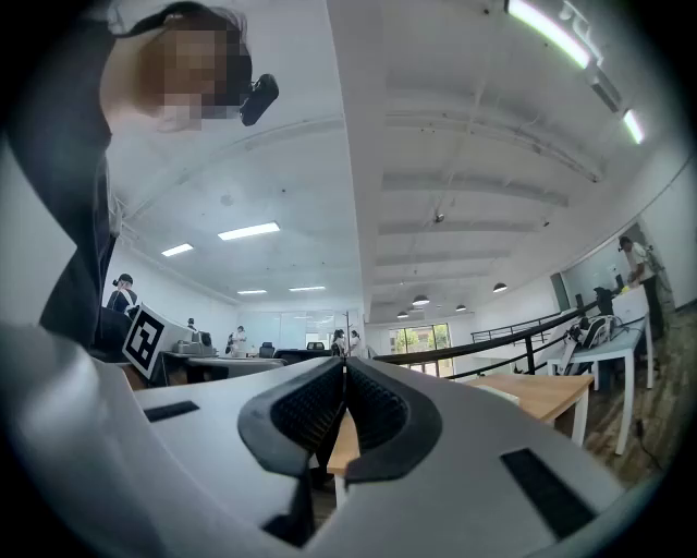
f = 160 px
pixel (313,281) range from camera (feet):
21.2
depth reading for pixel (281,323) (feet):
20.2
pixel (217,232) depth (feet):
12.1
